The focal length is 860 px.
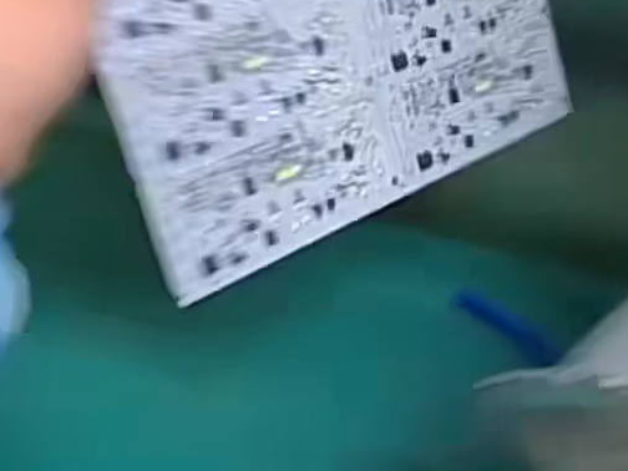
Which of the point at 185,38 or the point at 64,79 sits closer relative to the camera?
the point at 64,79

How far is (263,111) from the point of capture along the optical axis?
0.311 meters

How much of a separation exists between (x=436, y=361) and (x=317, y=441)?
67mm

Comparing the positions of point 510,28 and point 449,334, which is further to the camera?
point 449,334

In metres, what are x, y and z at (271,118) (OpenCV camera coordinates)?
(-0.016, -0.043, 0.313)

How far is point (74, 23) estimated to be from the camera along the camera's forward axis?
0.785ft

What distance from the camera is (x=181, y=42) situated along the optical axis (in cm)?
28.8

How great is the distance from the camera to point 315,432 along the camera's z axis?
0.381 metres

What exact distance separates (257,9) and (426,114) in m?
0.089

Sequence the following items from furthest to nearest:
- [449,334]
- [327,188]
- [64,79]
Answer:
[449,334], [327,188], [64,79]

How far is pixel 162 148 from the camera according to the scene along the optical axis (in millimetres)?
289

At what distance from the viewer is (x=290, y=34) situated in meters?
0.313

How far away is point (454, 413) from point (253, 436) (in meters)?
0.088

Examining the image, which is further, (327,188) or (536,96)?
(536,96)

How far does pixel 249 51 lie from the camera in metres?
0.304

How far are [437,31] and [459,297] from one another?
0.146 metres

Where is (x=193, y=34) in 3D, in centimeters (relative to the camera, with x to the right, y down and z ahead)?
(-4.1, -6.9, 29.0)

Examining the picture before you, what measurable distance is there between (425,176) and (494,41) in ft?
0.226

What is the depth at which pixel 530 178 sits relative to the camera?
0.434 meters

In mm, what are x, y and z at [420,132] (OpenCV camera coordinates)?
(44, -42, 353)

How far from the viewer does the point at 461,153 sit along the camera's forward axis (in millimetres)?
366

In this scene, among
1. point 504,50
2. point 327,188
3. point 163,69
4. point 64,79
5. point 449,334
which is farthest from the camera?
point 449,334
